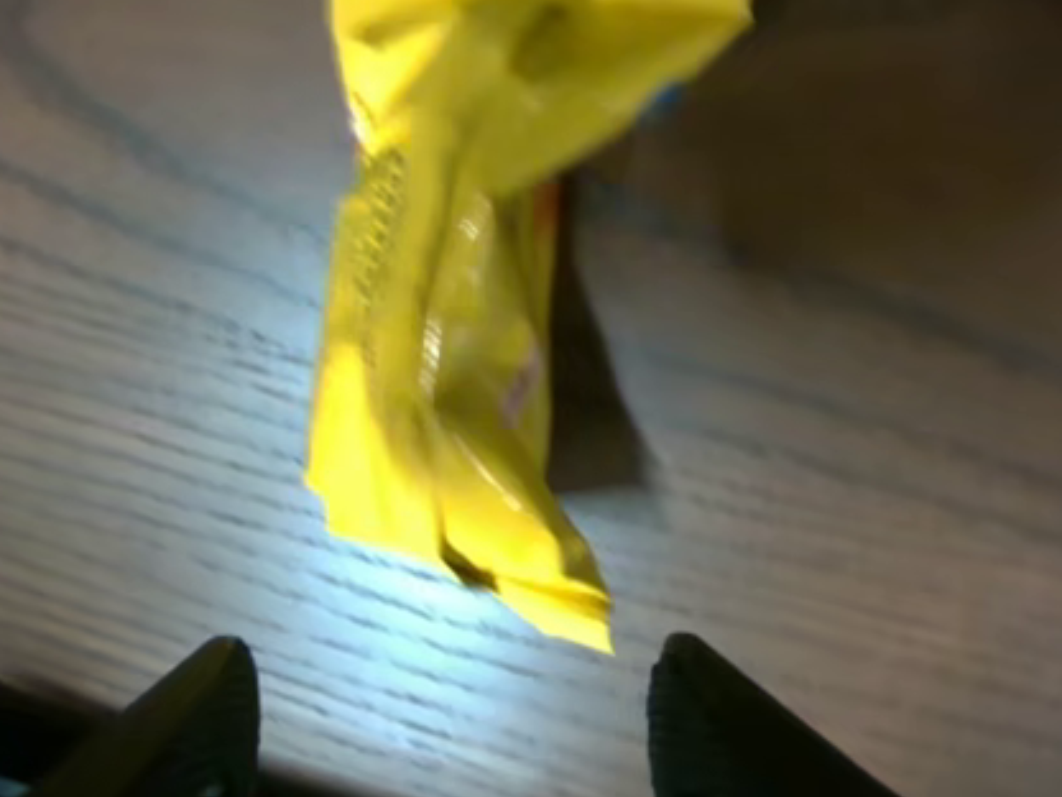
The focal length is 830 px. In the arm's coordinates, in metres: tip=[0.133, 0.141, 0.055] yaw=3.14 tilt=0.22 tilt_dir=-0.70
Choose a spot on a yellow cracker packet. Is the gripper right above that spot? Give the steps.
Yellow cracker packet: at (516, 39)
Going straight down, the gripper lands at: (480, 568)
Error right in the picture ≈ 0.003 m
Error up in the picture ≈ 0.073 m
Picture right, in the arm's axes = (cos(yaw), sin(yaw)) = (cos(3.14), sin(3.14)) = (-1.000, 0.002)
Picture up, in the arm's axes = (-sin(yaw), cos(yaw)) = (-0.002, -1.000)
Move = error right × picture right + error up × picture up = 0.003 × (-1.000, 0.002) + 0.073 × (-0.002, -1.000) = (-0.003, -0.073) m
Goal = tip + move = (0.133, 0.141) + (-0.003, -0.073) = (0.130, 0.068) m
Distance to move = √((-0.003)² + (-0.073)²) = 0.073 m
Lined up (within 0.02 m)? 0.073 ≥ 0.02, so no
